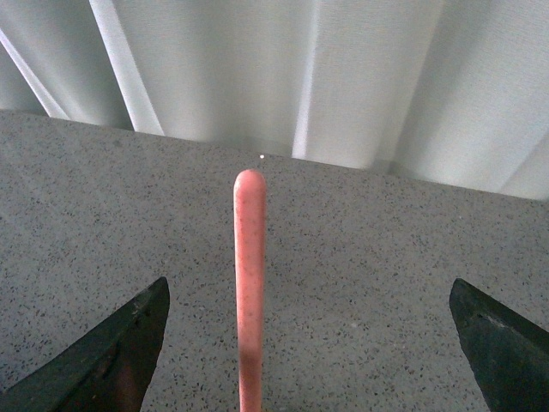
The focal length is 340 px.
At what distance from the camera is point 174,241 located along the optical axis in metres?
0.32

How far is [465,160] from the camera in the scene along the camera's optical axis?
13.36 inches

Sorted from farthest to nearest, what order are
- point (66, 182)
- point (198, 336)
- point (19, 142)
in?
point (19, 142) → point (66, 182) → point (198, 336)

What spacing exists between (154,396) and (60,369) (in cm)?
20.2

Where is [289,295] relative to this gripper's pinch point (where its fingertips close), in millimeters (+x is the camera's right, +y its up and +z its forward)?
(4, -48, 182)

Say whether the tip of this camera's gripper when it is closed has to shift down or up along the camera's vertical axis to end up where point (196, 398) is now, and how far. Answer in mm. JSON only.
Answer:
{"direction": "down", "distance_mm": 108}

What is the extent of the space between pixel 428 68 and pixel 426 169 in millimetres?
111

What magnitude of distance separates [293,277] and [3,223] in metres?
0.29

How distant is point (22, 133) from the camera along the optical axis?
41.8 centimetres

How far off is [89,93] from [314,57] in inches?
10.98

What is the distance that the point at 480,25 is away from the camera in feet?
0.85

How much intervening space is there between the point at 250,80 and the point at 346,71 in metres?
0.11

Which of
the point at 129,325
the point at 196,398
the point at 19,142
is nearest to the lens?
the point at 129,325

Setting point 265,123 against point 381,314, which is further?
point 265,123

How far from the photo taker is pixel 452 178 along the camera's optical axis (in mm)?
360

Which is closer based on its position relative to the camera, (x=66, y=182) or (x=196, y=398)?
(x=196, y=398)

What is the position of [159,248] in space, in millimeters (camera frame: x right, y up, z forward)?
(-106, -35, 312)

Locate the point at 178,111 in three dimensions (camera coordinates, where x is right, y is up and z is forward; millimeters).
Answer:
(-107, 110, 379)

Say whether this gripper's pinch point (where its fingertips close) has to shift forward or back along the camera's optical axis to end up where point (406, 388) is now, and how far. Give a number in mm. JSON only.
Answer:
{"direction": "forward", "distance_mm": 137}

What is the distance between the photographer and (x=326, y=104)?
32.1 cm

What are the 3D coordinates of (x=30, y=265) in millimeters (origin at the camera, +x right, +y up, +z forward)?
(-218, -49, 302)

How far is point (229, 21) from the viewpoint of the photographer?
1.020 feet

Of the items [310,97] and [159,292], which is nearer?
[159,292]

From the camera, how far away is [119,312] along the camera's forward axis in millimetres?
81

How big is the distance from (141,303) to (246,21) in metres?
0.30

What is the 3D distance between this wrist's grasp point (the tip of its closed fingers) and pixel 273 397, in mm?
172

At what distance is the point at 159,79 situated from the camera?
1.133 feet
